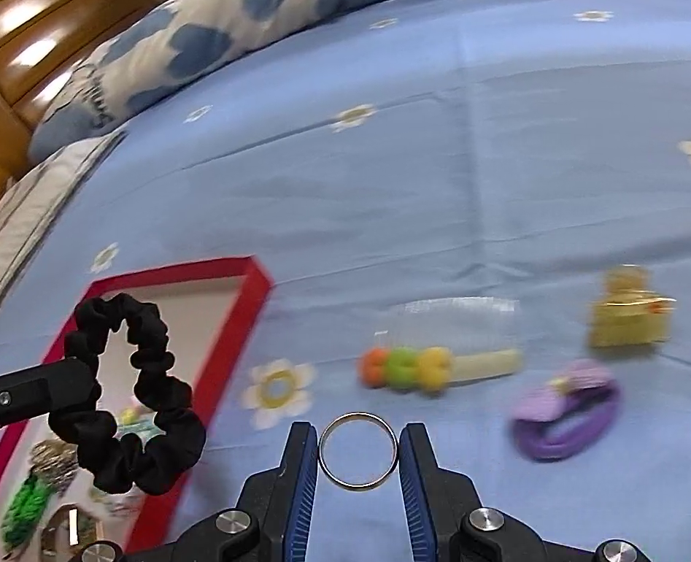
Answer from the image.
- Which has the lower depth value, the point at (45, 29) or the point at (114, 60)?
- The point at (114, 60).
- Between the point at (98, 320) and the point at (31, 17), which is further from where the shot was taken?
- Probably the point at (31, 17).
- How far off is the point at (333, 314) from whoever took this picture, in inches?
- Maybe 10.7 in.
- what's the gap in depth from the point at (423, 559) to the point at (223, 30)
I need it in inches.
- Depth difference is 27.0 in.
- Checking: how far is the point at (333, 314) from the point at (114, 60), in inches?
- Estimated: 36.8 in.
